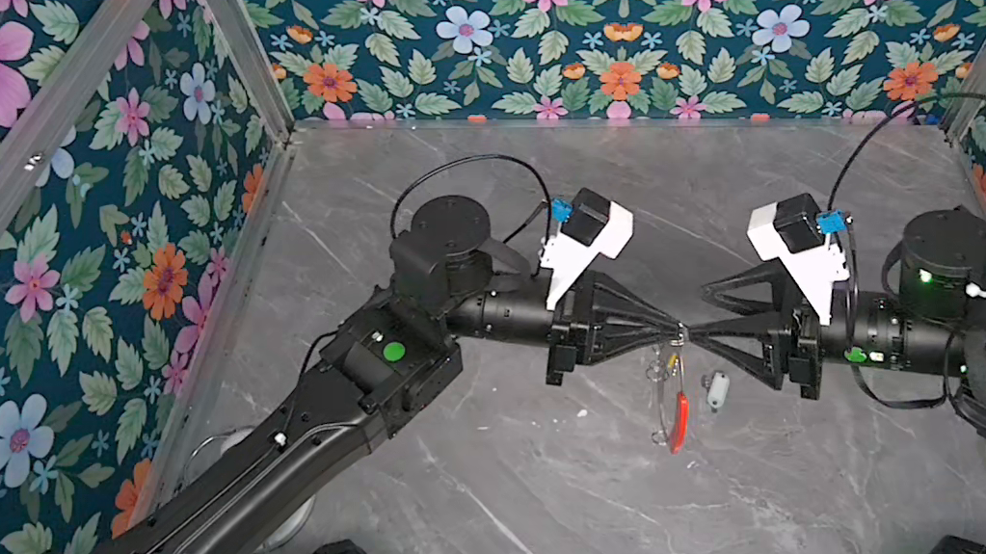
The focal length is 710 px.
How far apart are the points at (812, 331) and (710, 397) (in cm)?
44.9
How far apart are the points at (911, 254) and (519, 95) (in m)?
0.858
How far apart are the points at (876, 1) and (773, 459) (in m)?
0.693
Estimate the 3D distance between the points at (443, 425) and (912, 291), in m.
0.634
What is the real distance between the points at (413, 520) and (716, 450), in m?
0.375
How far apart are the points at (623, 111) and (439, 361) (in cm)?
78.3
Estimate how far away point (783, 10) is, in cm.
109.6
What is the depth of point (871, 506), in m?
0.839
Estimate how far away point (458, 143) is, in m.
1.215
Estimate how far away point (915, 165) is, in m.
1.185
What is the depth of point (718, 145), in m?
1.215
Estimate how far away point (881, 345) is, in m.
0.507
